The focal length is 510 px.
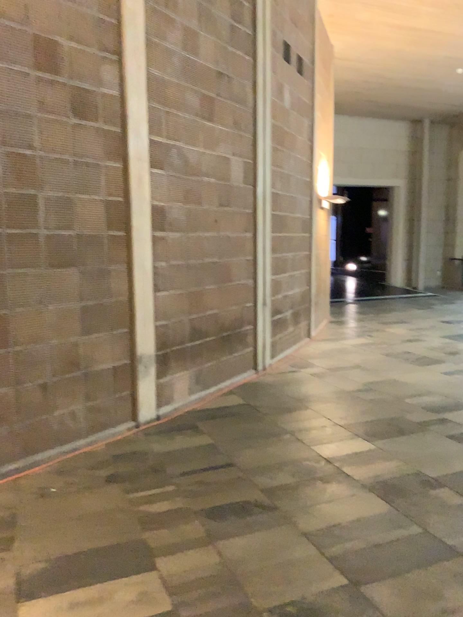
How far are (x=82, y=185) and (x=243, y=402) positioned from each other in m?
2.42

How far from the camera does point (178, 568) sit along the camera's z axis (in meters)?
2.36

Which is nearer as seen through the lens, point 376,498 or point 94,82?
point 376,498

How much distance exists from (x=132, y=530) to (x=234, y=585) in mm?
684

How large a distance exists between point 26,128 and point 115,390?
199 cm

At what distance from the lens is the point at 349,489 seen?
308 cm

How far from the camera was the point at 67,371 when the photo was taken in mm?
3648

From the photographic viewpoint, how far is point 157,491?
10.1 ft

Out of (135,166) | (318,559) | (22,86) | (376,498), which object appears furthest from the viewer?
(135,166)

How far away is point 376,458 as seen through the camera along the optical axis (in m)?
3.51

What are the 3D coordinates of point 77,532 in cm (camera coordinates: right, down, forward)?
(-81, 117, 266)

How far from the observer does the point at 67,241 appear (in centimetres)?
356

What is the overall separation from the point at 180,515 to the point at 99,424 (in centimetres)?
136

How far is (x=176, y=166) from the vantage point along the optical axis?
14.5 feet

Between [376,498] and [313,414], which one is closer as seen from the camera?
[376,498]

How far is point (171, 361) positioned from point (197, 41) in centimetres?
285

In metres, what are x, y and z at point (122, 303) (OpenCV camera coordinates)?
(-0.85, -0.02, 4.00)

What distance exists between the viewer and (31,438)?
136 inches

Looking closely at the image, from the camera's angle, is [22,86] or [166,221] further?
[166,221]

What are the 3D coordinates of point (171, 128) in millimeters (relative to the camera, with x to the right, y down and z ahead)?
(-516, -1508, 4328)

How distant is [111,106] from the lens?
3771 millimetres

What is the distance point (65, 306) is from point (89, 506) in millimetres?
1368

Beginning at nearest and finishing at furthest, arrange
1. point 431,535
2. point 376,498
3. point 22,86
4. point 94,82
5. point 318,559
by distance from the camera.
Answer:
point 318,559 < point 431,535 < point 376,498 < point 22,86 < point 94,82
